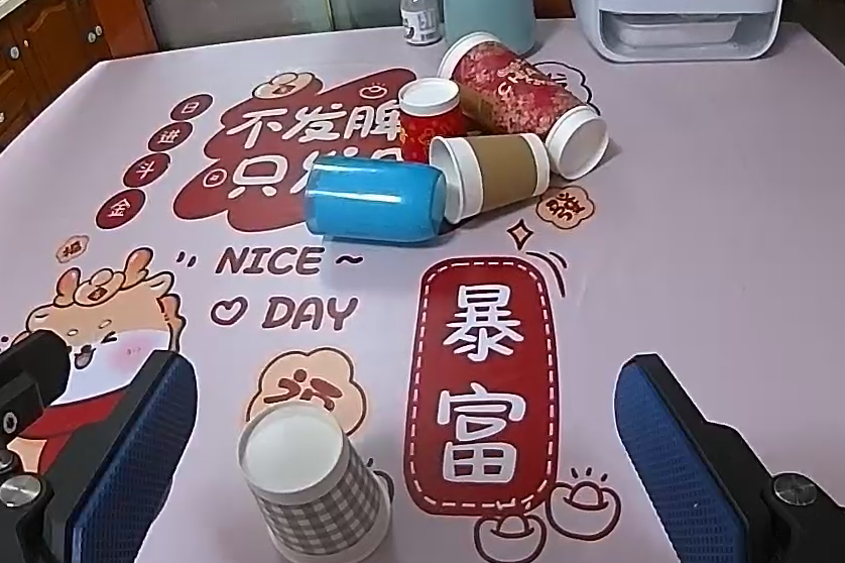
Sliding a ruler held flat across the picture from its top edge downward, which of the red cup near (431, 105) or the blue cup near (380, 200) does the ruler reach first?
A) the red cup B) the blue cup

A

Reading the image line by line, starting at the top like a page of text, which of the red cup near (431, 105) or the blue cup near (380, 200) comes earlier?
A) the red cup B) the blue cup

A

